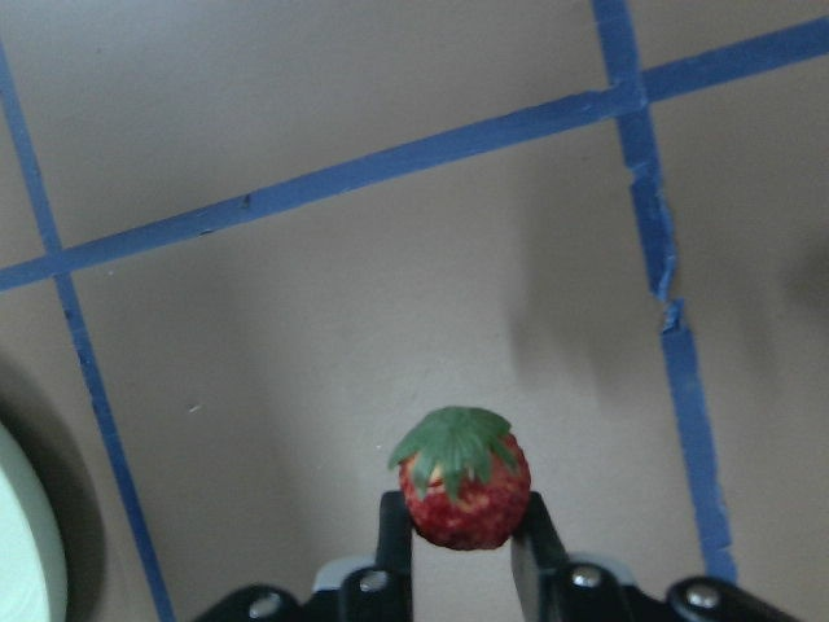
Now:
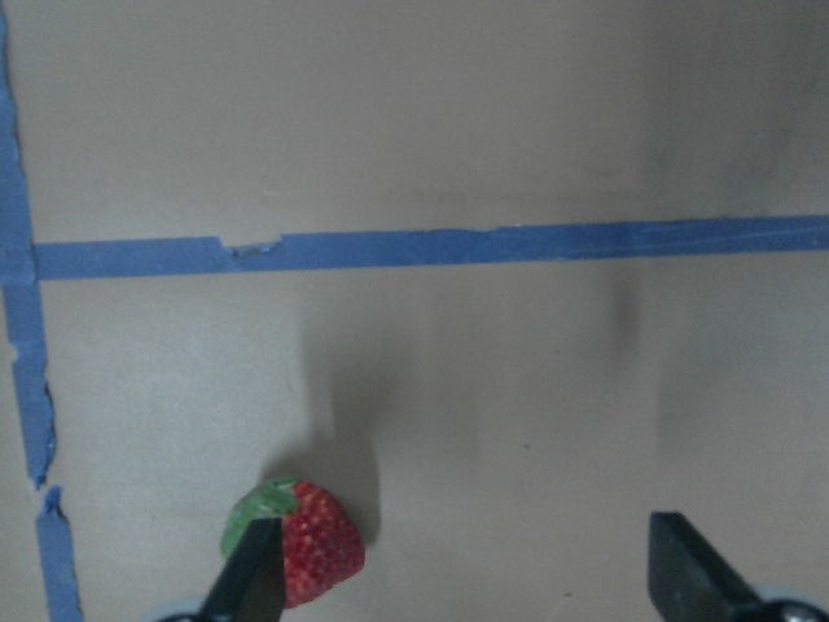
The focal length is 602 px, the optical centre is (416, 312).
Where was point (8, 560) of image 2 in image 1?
[635, 376]
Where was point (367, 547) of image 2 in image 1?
out of view
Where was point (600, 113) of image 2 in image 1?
out of view
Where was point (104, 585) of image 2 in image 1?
[730, 392]
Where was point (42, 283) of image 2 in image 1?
[653, 105]
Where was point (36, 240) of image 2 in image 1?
[645, 66]
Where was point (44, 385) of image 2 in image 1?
[662, 202]
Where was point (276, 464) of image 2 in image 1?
out of view
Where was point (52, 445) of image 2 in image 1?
[672, 258]
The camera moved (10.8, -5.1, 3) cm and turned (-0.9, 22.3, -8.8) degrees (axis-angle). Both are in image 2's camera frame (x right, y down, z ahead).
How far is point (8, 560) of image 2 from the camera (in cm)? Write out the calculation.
In image 1: (635, 376)
Lens distortion: small
Corrected for the turn = (635, 376) rotated by (0.9, -22.3, 8.8) degrees = (382, 376)
Parallax in x = 382 - 8 = 374 px
Pixels from centre = 382 - 416 = -34 px
Depth = (focal length * move right - pixels from centre * move ahead) / parallax = (602 * 10.8 - (-34) * 3) / 374 = (6501.6 - (-102)) / 374 = 6603.6 / 374 = 17.7 cm
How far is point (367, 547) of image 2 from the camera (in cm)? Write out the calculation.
In image 1: out of view, so can't triangulate
Estimated depth ~ 18.1 cm
